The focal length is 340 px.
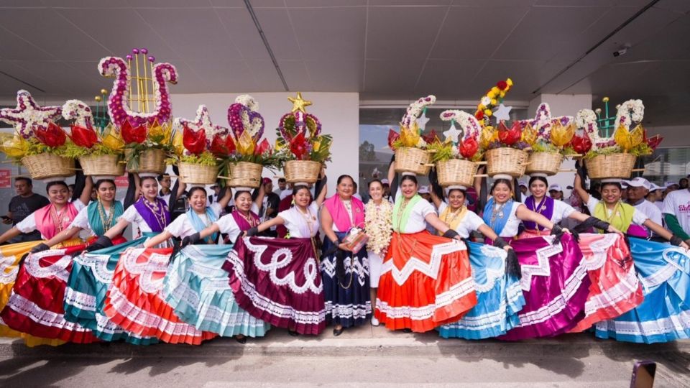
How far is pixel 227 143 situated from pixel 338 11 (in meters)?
2.68

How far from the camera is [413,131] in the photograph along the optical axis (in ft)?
12.1

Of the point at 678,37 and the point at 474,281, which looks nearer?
the point at 474,281

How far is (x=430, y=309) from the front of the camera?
3.48m

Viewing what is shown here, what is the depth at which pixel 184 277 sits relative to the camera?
331 cm

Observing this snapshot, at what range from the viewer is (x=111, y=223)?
12.4ft

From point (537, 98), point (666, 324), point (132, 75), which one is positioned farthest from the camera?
point (537, 98)

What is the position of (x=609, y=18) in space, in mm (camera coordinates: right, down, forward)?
(3919, -2600, 4996)

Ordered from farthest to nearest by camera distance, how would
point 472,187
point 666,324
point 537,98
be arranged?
point 537,98 > point 472,187 > point 666,324

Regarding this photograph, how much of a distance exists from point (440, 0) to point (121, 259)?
4.92 meters

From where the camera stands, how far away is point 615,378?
123 inches

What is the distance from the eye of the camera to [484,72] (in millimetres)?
6949

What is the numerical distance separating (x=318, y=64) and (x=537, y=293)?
17.2 ft

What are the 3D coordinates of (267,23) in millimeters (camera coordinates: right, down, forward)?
(-1168, -2581, 5105)

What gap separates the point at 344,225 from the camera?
389 centimetres

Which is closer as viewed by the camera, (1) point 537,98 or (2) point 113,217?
(2) point 113,217

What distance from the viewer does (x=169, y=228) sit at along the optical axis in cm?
350

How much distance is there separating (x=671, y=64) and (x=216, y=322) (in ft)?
30.8

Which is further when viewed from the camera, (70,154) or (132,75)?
(132,75)

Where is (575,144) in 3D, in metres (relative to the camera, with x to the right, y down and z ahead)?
(2.63, -0.56, 3.86)

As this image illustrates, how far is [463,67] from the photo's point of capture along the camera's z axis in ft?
22.2

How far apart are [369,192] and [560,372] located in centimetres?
258

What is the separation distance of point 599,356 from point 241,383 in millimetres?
3627
